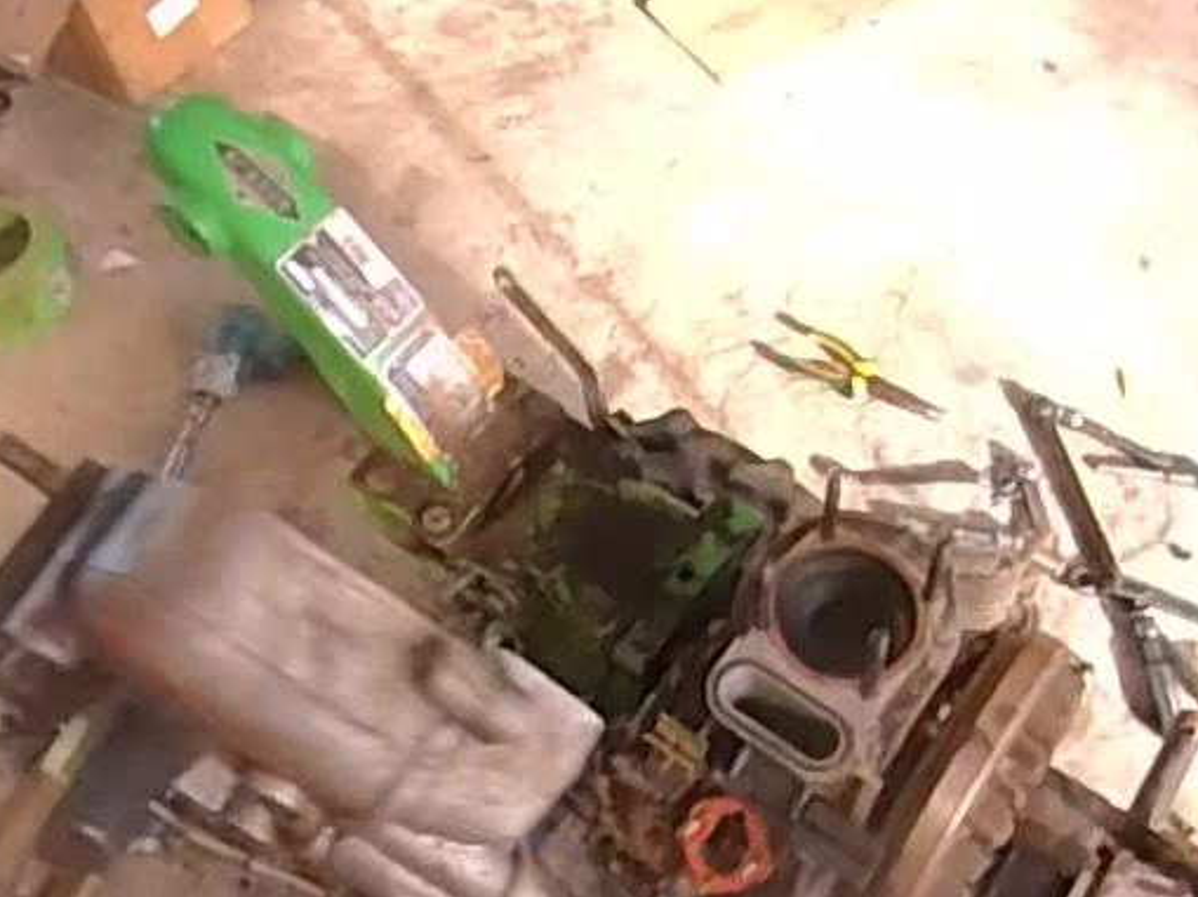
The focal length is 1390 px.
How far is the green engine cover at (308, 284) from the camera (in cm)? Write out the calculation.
Opposite edges: (166, 105), (475, 436)
Physical size ≈ 30.7 cm
Size in pixels = √((475 - 166)² + (436 - 105)²) = 453 px
Depth = focal length · physical size / size in pixels = 1390 · 30.7 / 453 = 94.2 cm
